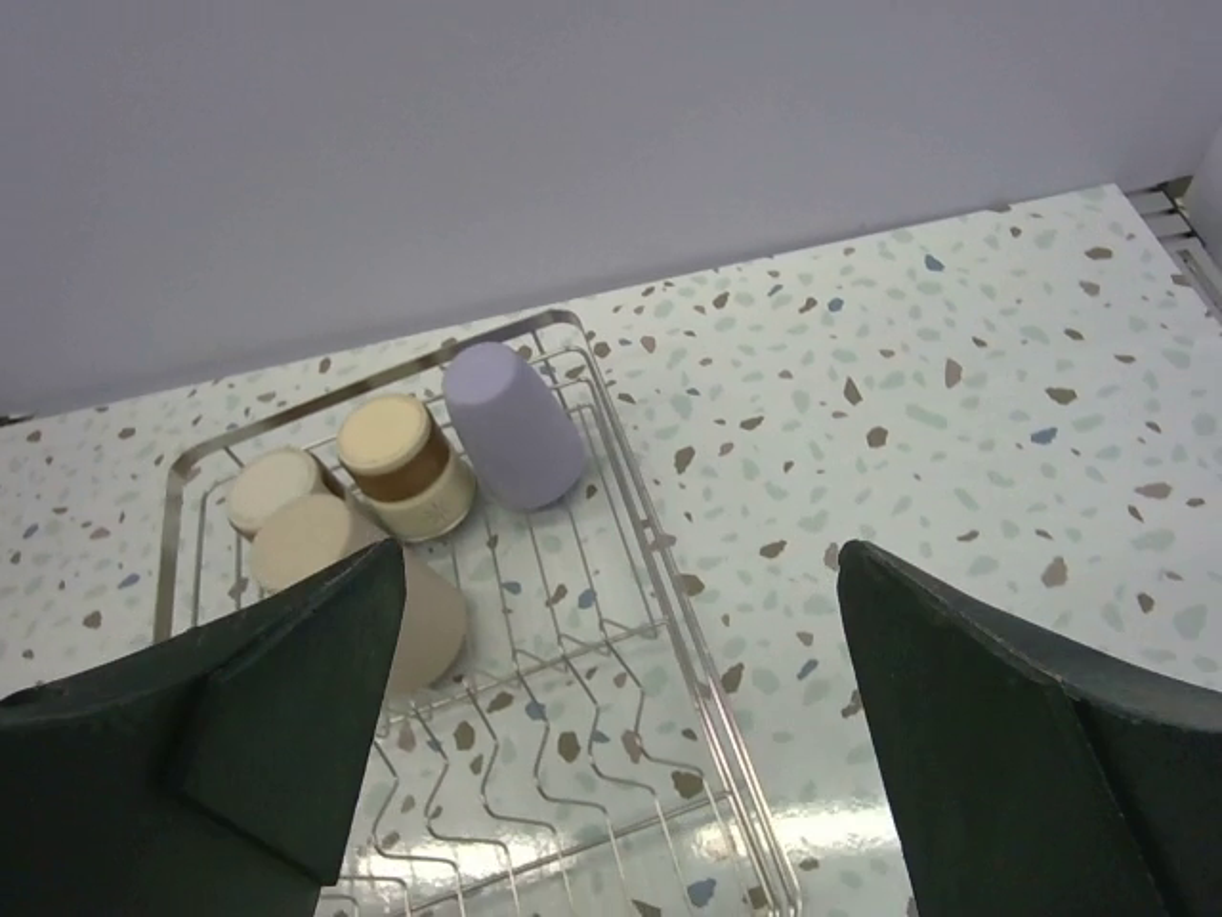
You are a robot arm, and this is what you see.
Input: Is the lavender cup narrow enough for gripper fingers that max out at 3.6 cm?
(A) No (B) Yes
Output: A
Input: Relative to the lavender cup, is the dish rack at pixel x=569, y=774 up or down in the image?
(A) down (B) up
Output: A
